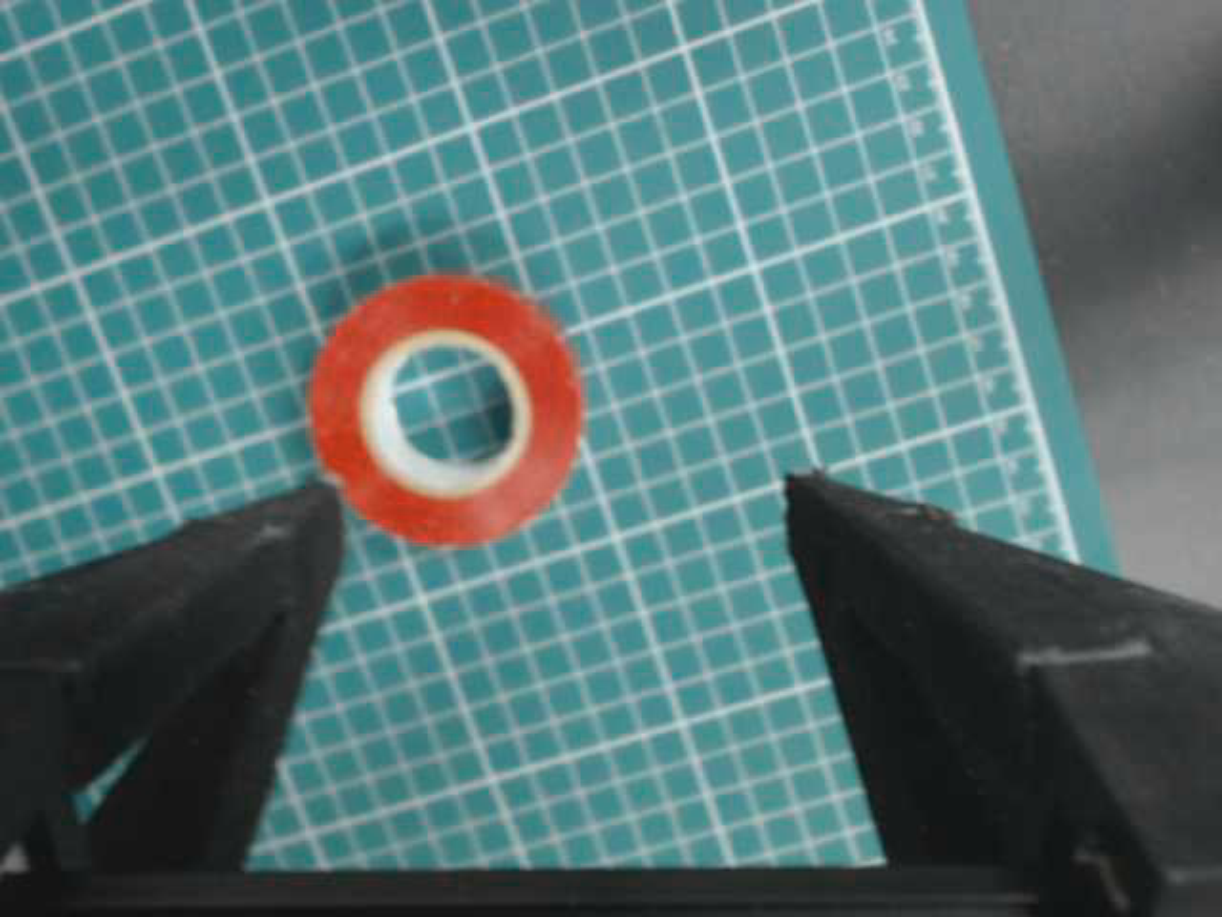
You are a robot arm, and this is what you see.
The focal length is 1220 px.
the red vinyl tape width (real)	6cm.
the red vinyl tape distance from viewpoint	27cm.
